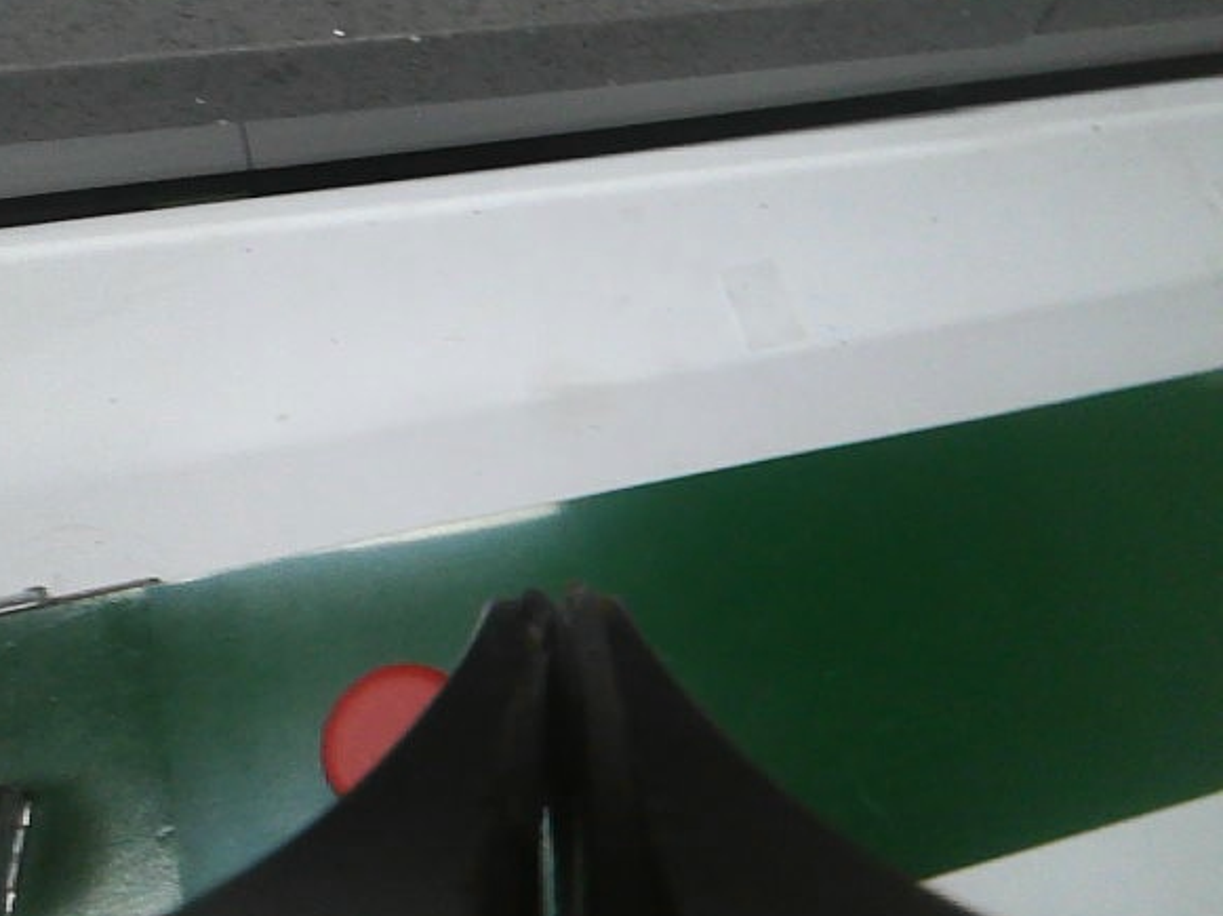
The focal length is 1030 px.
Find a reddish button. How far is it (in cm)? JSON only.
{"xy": [377, 708], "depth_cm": 27.4}
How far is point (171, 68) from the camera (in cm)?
39.7
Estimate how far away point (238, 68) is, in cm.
40.4
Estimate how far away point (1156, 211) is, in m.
0.53
